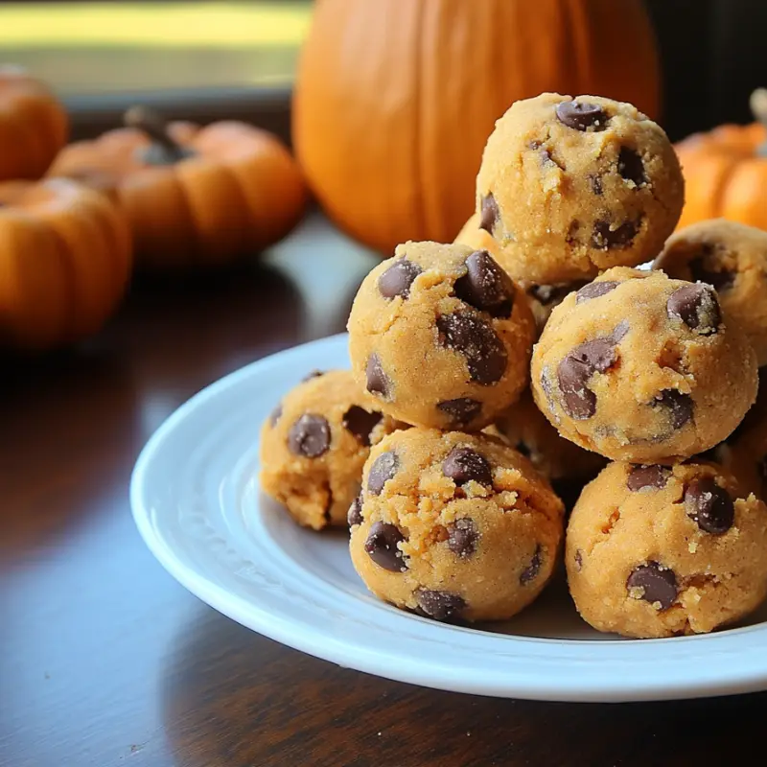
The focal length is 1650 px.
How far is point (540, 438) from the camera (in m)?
0.336
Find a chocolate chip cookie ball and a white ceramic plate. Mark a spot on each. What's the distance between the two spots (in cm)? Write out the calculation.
Chocolate chip cookie ball: pixel (642, 368), depth ≈ 29.8 cm
White ceramic plate: pixel (552, 646), depth ≈ 28.9 cm
Offset across the image ≈ 5.1 cm
Depth offset = 29.8 - 28.9 = 0.9 cm
Total distance = √(offset across the image² + depth offset²) = √(5.1² + 0.9²) = 5.2 cm
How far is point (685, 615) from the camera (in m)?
0.303
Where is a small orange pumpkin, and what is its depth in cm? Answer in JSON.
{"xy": [191, 188], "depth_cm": 55.1}
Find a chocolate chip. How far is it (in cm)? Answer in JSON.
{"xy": [583, 373], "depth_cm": 30.1}
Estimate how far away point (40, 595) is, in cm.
34.6
